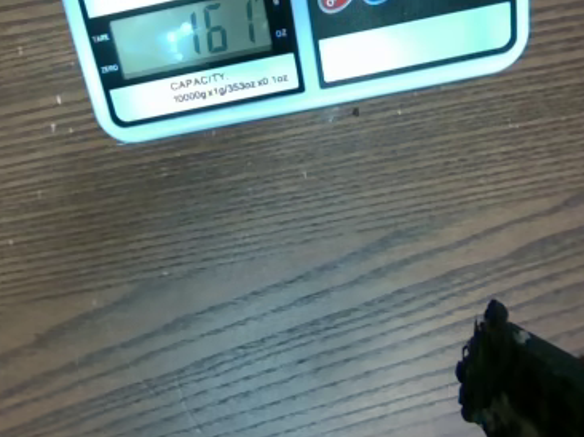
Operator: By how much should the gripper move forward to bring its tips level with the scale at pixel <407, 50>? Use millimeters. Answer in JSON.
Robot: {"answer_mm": 104}
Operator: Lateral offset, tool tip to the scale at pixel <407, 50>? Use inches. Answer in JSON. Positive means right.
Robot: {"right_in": 2.3}
